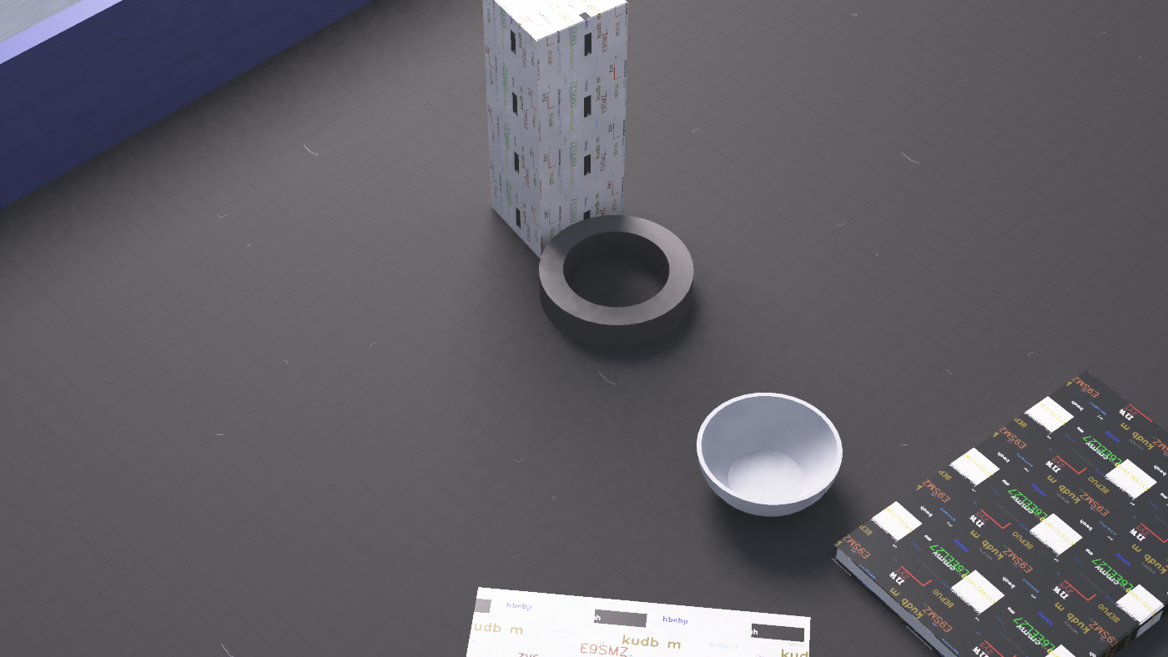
1. how far away is the box seen at 555,112 from the camera in this shot
[A] 9.5 ft
[B] 4.6 ft
[B]
2. how far away is the bowl seen at 768,453 from the camera in this shot
[A] 20.7 ft
[B] 2.1 ft
[C] 4.5 ft
[D] 9.7 ft
[C]
3. how far away is the point at 608,68 from the camera in this shot
[A] 1.2 ft
[B] 0.6 ft
[C] 4.6 ft
[D] 2.3 ft
[C]
